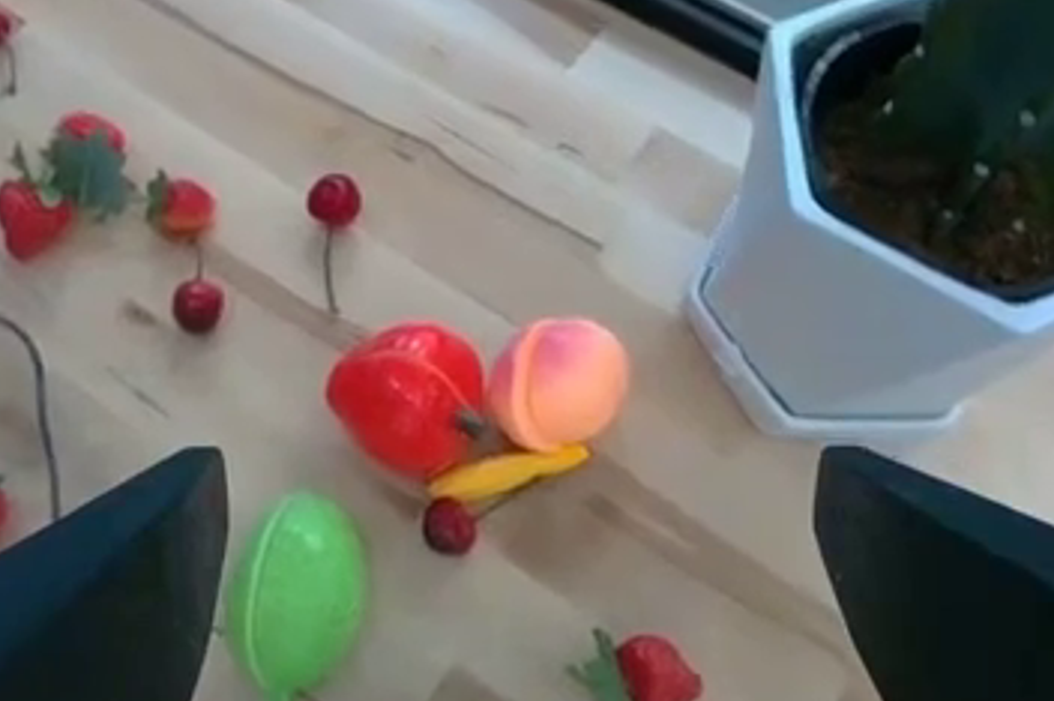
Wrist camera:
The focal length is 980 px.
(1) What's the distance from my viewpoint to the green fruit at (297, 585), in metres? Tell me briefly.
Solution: It's roughly 0.343m from the lens.
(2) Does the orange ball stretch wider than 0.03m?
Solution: yes
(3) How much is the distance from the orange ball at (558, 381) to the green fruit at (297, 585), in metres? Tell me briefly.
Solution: The distance is about 0.124m.
